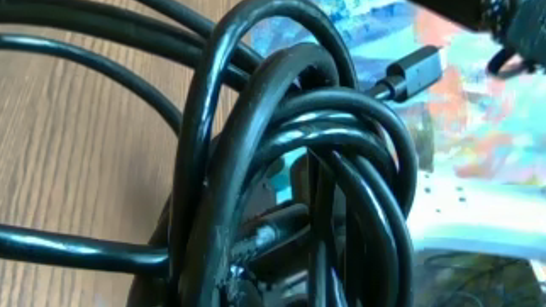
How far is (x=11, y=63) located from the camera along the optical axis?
447 millimetres

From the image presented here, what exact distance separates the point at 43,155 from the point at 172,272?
0.380m

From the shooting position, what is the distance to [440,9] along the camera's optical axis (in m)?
0.283

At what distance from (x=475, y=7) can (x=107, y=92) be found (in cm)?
36.3

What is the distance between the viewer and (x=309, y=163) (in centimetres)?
12.7

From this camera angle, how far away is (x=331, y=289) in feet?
0.414

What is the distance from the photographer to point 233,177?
3.63 inches

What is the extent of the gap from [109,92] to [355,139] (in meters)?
0.448

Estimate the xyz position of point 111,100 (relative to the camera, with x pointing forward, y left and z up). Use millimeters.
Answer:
(522, 158, 51)

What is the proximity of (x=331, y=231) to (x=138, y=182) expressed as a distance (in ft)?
1.296

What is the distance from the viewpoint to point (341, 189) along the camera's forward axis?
0.401 feet

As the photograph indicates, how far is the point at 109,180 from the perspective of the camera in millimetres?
473

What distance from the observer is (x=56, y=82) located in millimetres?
477

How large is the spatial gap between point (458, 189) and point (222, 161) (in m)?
0.413

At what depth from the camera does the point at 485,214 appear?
1.519ft

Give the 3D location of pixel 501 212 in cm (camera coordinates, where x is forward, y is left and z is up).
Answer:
(46.8, -18.0, -4.6)

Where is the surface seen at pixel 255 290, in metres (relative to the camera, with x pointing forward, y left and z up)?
(0.089, 0.003, -0.021)

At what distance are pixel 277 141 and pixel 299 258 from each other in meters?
0.036
